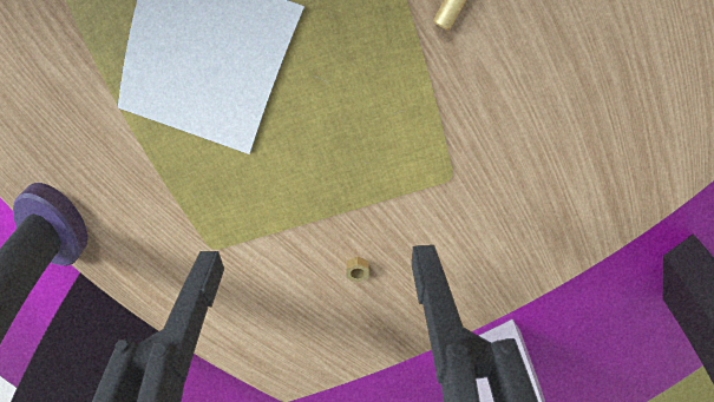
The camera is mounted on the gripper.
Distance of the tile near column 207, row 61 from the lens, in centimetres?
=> ~20.9 centimetres
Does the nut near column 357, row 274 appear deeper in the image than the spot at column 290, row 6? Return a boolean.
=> True
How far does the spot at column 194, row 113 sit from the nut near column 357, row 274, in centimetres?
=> ~18.8 centimetres
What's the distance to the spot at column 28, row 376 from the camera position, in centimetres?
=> ~73.4 centimetres
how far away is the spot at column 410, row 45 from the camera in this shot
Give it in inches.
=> ~8.3 inches
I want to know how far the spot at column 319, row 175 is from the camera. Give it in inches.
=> ~10.4 inches
